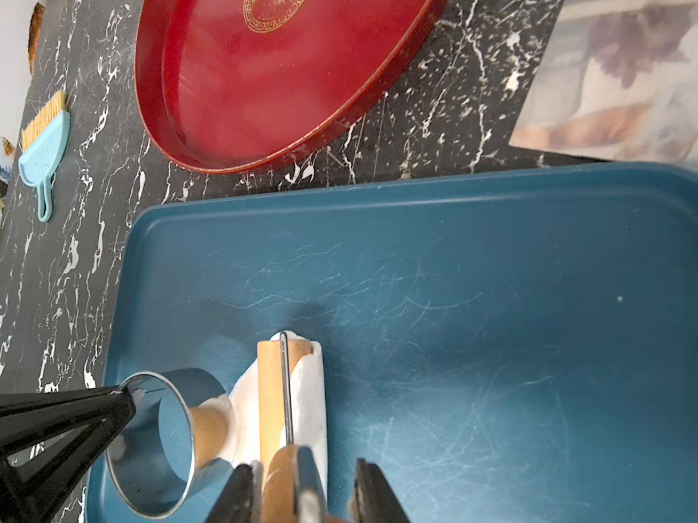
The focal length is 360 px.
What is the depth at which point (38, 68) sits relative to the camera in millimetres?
519

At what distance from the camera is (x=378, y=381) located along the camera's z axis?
0.198 m

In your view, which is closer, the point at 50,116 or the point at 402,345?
the point at 402,345

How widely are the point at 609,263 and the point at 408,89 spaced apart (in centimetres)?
13.9

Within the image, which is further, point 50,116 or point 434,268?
point 50,116

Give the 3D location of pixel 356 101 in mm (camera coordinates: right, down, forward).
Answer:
(3, -88, 217)

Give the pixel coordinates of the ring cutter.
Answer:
[178, 386]

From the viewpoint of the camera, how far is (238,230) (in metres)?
0.264

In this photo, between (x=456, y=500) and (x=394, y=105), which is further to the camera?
(x=394, y=105)

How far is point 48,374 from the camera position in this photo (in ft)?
1.171

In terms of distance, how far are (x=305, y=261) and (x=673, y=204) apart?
0.577 ft

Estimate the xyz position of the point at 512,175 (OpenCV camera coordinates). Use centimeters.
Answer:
(7.7, -3.8, 18.5)

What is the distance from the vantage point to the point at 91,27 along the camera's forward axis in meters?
0.456

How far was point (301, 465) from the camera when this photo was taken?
8.1 centimetres

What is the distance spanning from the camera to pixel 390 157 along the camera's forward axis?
8.91 inches

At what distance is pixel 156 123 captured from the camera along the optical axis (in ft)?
1.040

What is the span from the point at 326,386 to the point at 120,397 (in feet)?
0.413

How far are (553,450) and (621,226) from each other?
94mm
